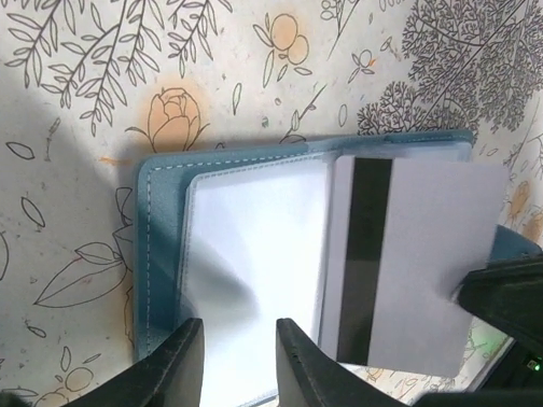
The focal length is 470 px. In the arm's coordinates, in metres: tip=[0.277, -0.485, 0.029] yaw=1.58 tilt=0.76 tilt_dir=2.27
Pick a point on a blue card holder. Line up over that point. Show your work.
Blue card holder: pixel (159, 248)
Going straight down, the gripper lands at: (221, 308)
Offset right in the picture ≈ -0.021 m
Offset up in the picture ≈ 0.027 m
Picture right, in the arm's axes = (cos(yaw), sin(yaw)) = (cos(1.58), sin(1.58)) = (-0.009, 1.000)
Picture up, in the arm's axes = (-sin(yaw), cos(yaw)) = (-1.000, -0.009)
Move = offset right · picture right + offset up · picture up = -0.021 · (-0.009, 1.000) + 0.027 · (-1.000, -0.009) = (-0.027, -0.021) m
Target = tip + move = (0.277, -0.485) + (-0.027, -0.021) = (0.250, -0.506) m
Distance to move = √((-0.027)² + (-0.021)²) = 0.034 m
Lined up already (within 0.02 m)? 0.034 ≥ 0.02, so no
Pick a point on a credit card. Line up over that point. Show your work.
Credit card: pixel (423, 258)
Going straight down, the gripper lands at: (221, 308)
Offset right in the picture ≈ 0.067 m
Offset up in the picture ≈ 0.011 m
Picture right, in the arm's axes = (cos(yaw), sin(yaw)) = (cos(1.58), sin(1.58)) = (-0.009, 1.000)
Picture up, in the arm's axes = (-sin(yaw), cos(yaw)) = (-1.000, -0.009)
Move = offset right · picture right + offset up · picture up = 0.067 · (-0.009, 1.000) + 0.011 · (-1.000, -0.009) = (-0.012, 0.067) m
Target = tip + move = (0.277, -0.485) + (-0.012, 0.067) = (0.265, -0.418) m
Distance to move = √((-0.012)² + 0.067²) = 0.068 m
Lined up already (within 0.02 m)? 0.068 ≥ 0.02, so no
